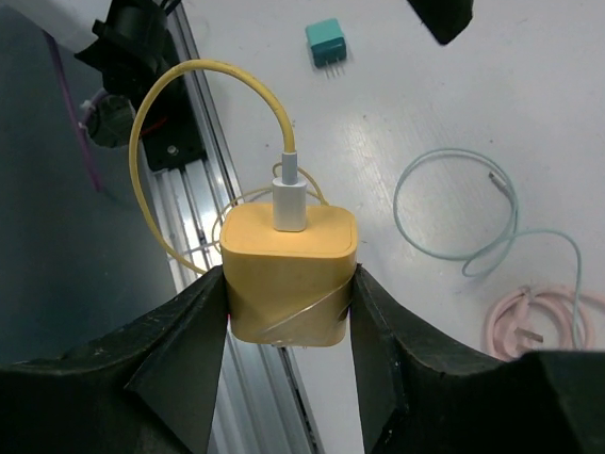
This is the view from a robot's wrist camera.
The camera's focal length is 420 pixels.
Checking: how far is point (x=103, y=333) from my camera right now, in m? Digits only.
0.462
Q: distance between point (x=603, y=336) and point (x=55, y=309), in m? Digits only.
0.574
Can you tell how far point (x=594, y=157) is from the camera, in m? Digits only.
0.436
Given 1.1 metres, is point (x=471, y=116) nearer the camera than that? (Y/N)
Y
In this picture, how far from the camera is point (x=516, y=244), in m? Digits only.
0.426
